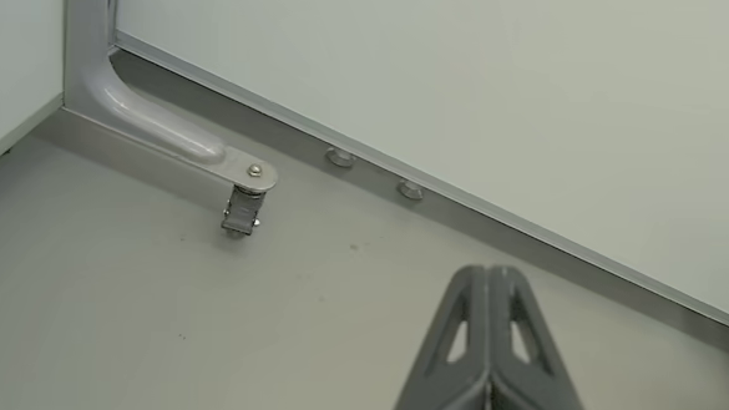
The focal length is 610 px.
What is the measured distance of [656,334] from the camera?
0.849 m

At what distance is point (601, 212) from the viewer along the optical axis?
767mm

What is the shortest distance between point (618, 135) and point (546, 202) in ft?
0.420

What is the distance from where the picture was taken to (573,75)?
2.238ft

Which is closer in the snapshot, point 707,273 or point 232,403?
point 232,403

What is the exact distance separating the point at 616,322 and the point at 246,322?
1.732 ft

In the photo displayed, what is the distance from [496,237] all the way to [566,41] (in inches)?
12.83

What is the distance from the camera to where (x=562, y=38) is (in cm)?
66.3

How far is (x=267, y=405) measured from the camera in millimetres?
593

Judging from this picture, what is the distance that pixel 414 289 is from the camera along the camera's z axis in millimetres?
769

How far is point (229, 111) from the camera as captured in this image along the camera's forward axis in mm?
900

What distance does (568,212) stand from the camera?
77.9cm

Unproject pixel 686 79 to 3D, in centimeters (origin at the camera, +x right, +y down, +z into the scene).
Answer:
(35.5, -14.3, 65.1)

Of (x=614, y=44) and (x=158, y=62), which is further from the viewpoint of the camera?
(x=158, y=62)

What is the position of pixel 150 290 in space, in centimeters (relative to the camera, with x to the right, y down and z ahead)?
(-21.3, 8.9, 64.9)

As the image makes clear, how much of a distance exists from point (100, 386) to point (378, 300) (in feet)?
1.009

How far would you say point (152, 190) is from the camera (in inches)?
29.55

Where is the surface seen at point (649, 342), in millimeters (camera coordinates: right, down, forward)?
(423, 200, 836)

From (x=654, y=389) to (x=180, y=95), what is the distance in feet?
2.491

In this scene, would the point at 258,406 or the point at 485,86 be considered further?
the point at 485,86

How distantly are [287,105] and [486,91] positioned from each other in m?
0.246
